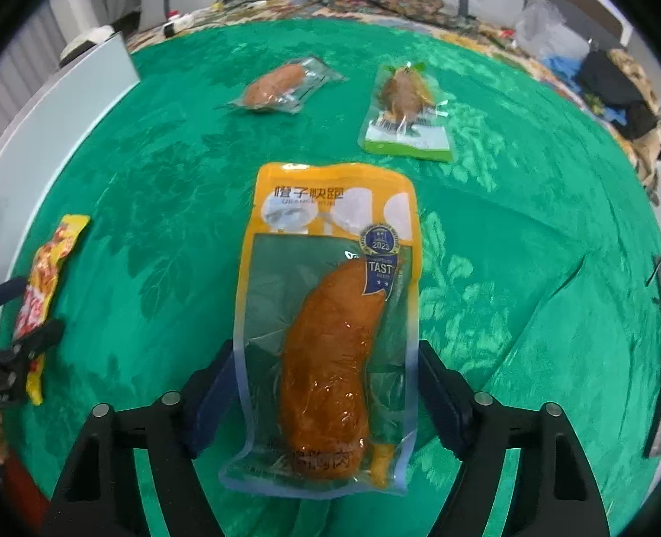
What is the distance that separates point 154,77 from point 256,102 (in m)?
0.25

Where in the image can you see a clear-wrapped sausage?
(281,87)

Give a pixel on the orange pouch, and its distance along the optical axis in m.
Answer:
(328,316), 0.101 m

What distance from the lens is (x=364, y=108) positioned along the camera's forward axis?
0.18 meters

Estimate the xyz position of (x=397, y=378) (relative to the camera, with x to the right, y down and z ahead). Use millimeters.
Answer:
(29, 46, 103)

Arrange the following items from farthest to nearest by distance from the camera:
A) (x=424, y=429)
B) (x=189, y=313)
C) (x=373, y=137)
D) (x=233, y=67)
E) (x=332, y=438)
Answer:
(x=233, y=67), (x=373, y=137), (x=189, y=313), (x=424, y=429), (x=332, y=438)

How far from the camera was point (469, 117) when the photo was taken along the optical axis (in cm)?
18.3

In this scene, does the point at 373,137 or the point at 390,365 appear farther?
the point at 373,137

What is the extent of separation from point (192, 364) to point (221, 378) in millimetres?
44

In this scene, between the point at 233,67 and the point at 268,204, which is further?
the point at 233,67

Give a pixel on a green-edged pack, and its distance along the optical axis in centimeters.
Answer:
[408, 112], 16.3 centimeters

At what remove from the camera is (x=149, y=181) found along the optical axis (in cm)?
15.6

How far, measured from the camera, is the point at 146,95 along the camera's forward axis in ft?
0.70

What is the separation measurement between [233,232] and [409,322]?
101 mm

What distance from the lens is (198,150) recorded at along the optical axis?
6.48 inches

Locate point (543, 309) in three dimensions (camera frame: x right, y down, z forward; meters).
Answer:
(0.127, 0.023, 0.120)

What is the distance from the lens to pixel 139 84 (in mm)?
234

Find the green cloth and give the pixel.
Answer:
[523,256]

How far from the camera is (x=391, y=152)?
6.27 inches

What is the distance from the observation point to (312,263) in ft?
0.41

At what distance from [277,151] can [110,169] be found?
162mm
